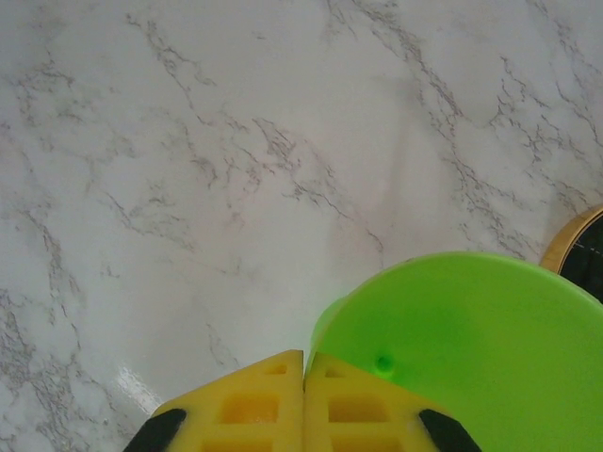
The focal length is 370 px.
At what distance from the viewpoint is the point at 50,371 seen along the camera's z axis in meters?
0.260

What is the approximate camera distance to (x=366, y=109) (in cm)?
26.9

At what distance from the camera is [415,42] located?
10.77 inches

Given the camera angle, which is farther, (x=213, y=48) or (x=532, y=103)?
(x=213, y=48)

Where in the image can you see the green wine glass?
[471,359]

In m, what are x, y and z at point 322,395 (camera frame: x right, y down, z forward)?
(0.004, 0.031, 0.070)

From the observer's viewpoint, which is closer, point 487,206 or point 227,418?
point 227,418

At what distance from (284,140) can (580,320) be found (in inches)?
8.38

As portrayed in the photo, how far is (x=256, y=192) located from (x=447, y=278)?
178 mm

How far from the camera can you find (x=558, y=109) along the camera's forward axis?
25.9 centimetres

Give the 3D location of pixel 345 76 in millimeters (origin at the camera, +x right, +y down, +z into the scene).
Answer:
(33, -113, 274)

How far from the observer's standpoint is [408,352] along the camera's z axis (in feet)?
0.405

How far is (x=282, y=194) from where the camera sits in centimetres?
26.5

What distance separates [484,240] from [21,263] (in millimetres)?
334

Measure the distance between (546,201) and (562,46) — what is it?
4.56 inches

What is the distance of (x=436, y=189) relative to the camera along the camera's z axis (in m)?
0.258

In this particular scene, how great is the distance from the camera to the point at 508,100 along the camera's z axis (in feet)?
0.861

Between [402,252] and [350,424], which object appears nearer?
[350,424]
